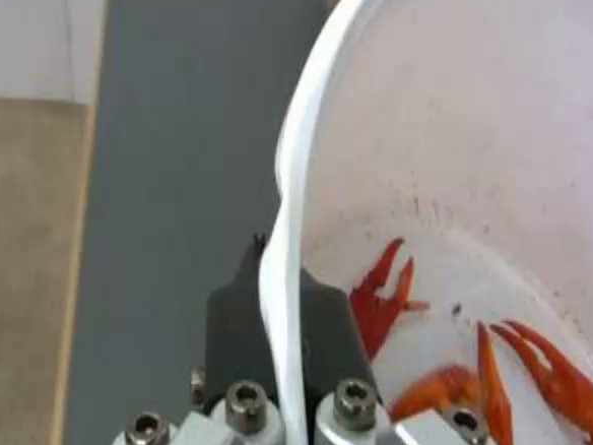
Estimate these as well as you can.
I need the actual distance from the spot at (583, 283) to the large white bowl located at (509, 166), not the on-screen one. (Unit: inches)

1.9 inches

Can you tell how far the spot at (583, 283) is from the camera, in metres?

0.210 metres

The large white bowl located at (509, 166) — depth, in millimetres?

203 millimetres

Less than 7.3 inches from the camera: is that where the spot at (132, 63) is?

no

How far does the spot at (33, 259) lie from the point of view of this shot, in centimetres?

107.4 centimetres

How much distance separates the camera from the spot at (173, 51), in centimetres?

36.9 centimetres

